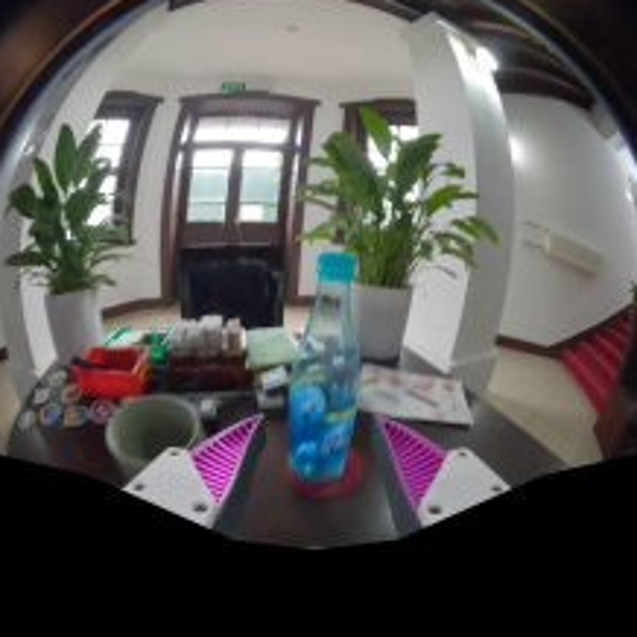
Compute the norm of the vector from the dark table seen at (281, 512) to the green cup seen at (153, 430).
0.156 m
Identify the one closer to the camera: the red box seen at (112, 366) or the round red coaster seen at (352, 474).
The round red coaster
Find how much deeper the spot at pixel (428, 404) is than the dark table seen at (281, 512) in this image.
0.184 m
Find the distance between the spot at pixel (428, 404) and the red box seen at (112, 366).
0.562 m
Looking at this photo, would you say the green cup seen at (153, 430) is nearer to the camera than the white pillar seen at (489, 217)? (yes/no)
Yes
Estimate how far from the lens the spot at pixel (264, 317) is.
0.889 m
